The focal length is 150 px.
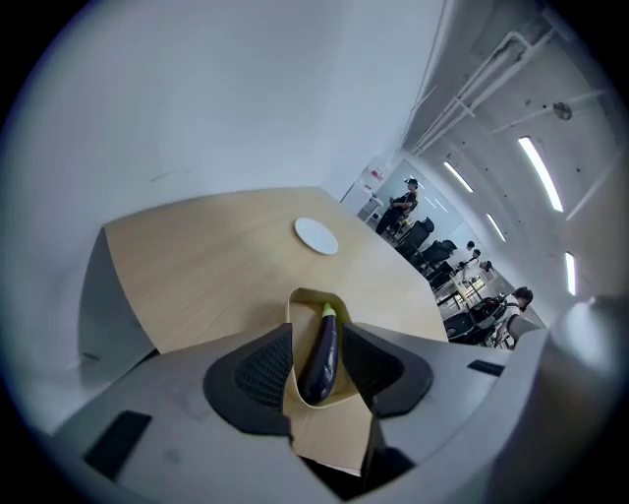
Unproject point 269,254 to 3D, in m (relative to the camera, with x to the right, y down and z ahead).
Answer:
(-0.096, 0.006, 0.301)

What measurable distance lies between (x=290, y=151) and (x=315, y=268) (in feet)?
1.324

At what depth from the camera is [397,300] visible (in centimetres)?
46.2

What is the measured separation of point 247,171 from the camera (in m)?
0.367

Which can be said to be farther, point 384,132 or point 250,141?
point 384,132

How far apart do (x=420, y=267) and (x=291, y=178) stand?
2.501 metres

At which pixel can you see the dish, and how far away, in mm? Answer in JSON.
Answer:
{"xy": [316, 236], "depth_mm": 445}

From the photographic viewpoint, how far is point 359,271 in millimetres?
453

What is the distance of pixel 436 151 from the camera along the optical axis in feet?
10.207

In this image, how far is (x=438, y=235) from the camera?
157.47 inches

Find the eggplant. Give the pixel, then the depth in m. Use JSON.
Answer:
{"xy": [320, 353], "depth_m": 0.158}

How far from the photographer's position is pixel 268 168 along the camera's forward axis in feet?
1.413

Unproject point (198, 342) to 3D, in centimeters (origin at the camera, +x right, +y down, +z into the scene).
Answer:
(-14.2, 10.9, 13.5)

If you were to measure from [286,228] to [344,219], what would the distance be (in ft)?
1.354

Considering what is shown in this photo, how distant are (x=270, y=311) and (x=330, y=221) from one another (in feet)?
1.487

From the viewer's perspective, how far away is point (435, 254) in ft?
6.587

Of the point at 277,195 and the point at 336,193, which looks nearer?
the point at 277,195

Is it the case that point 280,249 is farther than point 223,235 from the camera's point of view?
Yes

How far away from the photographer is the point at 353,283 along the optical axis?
0.393 m
